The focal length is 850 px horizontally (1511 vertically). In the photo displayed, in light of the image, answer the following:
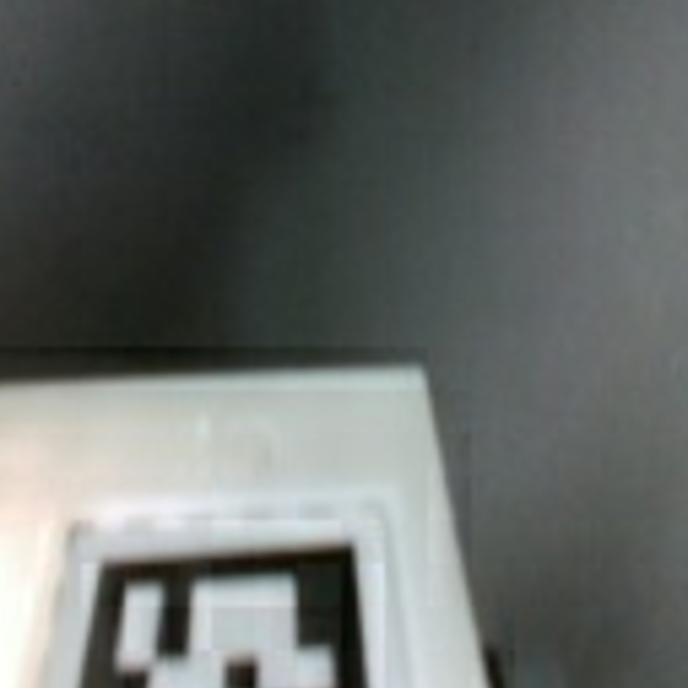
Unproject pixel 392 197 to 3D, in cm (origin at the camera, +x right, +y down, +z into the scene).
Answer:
(0.7, -1.1, 11.7)

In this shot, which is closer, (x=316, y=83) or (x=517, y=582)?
(x=316, y=83)

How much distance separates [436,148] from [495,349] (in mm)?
20

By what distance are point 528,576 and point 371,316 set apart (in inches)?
1.39

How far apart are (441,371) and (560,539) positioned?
25mm

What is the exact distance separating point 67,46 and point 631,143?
76 mm

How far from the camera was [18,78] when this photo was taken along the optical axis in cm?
10.8

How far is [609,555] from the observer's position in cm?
13.4

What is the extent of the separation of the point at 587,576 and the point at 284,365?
0.05m

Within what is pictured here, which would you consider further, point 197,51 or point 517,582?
point 517,582

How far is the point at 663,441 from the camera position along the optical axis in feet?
0.43

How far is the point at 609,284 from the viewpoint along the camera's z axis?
0.12 meters

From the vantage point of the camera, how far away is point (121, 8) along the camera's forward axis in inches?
4.23

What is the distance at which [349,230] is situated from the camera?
4.64 inches

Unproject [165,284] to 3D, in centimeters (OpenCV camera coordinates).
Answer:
(-2.5, -0.5, 11.7)

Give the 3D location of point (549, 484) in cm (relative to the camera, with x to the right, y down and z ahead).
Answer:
(3.1, 1.2, 13.1)

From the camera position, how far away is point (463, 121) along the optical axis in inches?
4.56

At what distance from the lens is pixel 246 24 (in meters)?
0.11

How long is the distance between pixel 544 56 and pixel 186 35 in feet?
0.16

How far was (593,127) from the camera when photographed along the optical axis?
0.12m
